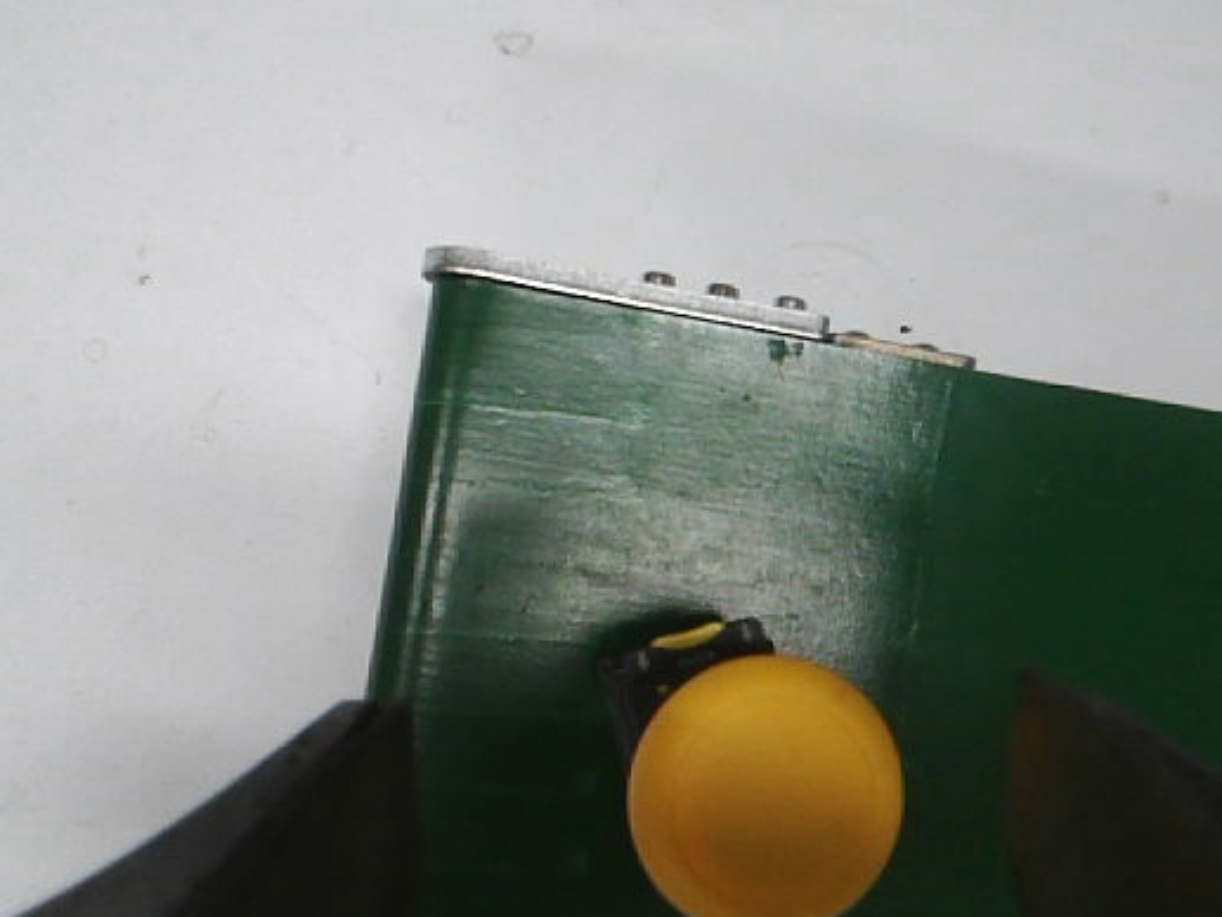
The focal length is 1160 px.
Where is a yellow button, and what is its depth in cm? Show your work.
Location: (726, 826)
Edge pixels: (629, 796), (901, 796)
Span in the image = 901 − 629 = 272 px
Real span ≈ 4.1 cm
Distance = focal length × real span / span in the image = 1160 × 4.1 / 272 = 17.5 cm
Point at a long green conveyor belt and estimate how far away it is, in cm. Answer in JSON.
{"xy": [932, 530], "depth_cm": 24.0}
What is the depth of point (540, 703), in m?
0.225
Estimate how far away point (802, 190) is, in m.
0.306
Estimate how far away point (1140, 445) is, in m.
0.247
